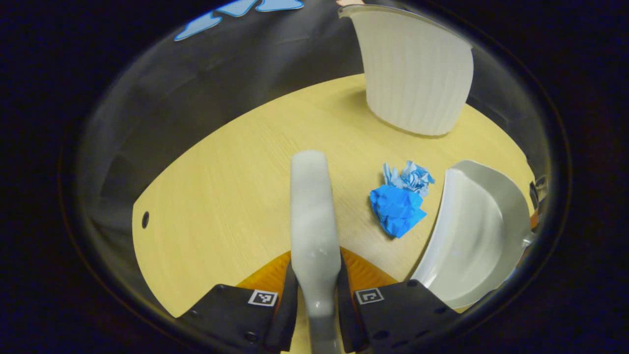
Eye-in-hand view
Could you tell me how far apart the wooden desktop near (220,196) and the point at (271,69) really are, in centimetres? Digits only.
37.0
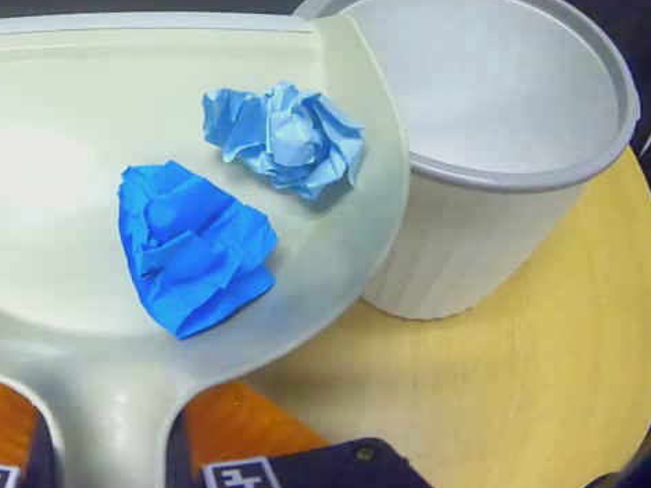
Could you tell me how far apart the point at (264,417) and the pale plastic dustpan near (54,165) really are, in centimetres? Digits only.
11.9
